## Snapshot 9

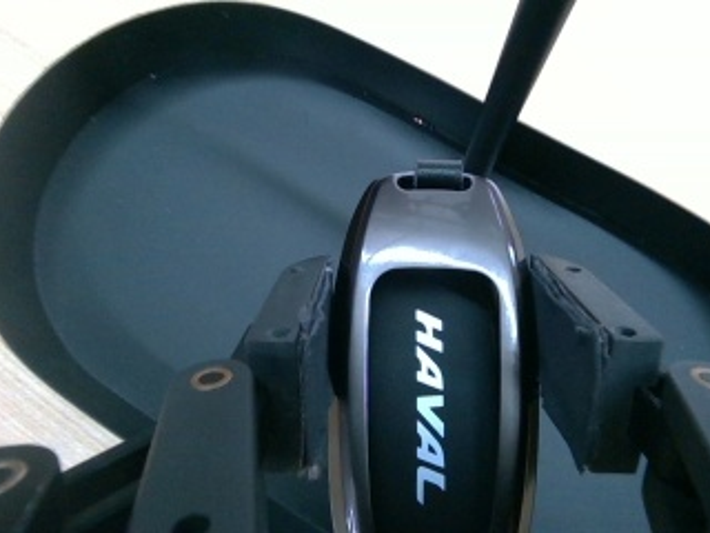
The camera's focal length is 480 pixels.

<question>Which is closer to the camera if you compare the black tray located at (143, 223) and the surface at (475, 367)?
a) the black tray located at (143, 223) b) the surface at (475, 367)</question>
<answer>b)</answer>
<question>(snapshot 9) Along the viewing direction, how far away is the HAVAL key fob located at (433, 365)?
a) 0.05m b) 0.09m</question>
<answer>b)</answer>
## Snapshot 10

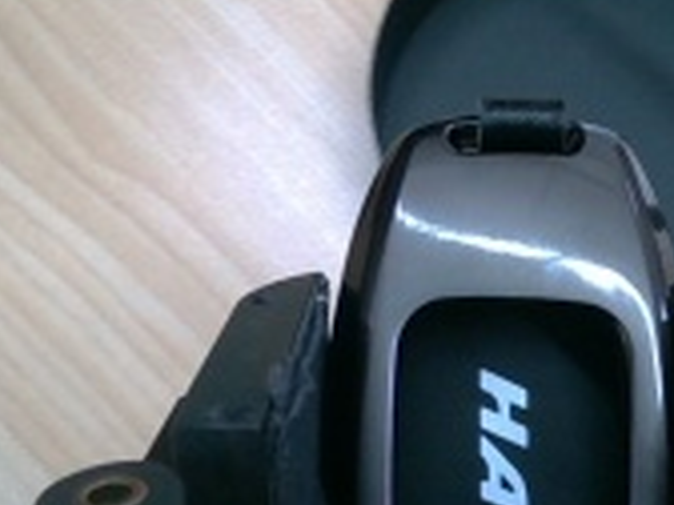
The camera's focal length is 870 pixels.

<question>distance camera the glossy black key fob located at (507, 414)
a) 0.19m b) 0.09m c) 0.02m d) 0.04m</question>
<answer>b)</answer>
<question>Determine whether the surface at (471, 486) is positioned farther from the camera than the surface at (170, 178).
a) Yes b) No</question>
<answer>b)</answer>
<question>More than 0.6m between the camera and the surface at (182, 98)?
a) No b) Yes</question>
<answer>a)</answer>
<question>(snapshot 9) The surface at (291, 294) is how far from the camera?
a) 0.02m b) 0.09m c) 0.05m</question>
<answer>b)</answer>
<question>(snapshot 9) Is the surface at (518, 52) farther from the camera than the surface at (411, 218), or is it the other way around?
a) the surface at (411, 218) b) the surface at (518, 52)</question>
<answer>b)</answer>
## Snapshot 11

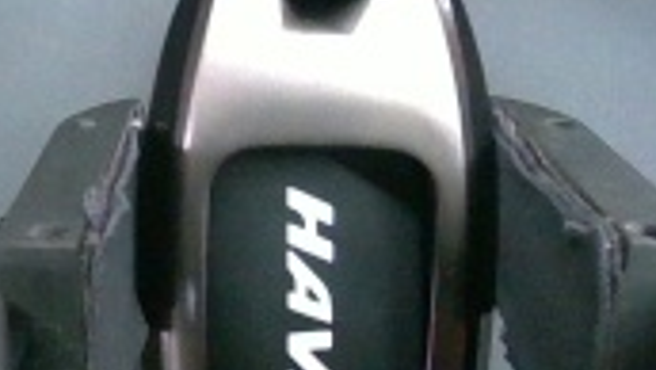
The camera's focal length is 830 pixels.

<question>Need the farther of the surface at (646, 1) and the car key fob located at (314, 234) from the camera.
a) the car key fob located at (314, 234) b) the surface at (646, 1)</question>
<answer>b)</answer>
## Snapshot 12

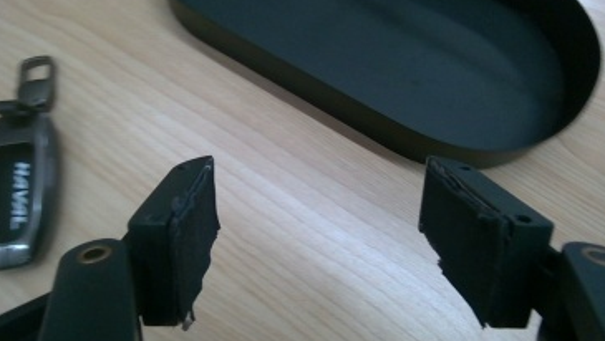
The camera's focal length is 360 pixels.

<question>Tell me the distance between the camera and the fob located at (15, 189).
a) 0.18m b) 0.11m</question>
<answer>a)</answer>
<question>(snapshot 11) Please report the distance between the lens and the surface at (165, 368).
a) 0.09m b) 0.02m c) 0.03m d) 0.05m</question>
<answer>a)</answer>
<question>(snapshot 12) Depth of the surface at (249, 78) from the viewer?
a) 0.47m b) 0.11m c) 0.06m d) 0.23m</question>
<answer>d)</answer>
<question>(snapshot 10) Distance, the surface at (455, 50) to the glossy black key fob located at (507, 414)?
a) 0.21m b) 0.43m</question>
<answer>a)</answer>
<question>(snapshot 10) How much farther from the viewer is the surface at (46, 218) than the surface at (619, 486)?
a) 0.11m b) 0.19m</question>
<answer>b)</answer>
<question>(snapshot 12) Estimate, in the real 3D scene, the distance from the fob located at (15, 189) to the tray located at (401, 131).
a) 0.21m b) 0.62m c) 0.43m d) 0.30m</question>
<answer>a)</answer>
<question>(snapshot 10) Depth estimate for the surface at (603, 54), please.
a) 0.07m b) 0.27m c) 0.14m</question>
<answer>b)</answer>
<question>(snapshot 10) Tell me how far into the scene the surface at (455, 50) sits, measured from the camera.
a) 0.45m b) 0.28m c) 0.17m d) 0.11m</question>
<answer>b)</answer>
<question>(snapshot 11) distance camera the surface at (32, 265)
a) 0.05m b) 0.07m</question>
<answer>b)</answer>
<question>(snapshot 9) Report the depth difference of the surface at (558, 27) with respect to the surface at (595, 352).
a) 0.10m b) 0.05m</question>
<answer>b)</answer>
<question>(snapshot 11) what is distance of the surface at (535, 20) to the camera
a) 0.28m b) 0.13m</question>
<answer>b)</answer>
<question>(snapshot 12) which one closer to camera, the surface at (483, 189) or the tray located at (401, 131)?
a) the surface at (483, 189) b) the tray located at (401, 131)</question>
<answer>a)</answer>
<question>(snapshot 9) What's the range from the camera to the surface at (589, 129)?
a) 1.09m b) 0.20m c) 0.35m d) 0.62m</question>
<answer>b)</answer>
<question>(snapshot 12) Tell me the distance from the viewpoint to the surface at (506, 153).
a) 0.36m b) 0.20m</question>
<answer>b)</answer>
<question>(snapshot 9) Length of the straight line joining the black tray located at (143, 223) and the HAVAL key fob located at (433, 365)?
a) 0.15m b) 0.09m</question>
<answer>a)</answer>
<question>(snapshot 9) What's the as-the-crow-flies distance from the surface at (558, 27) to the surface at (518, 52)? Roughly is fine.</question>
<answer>0.01m</answer>
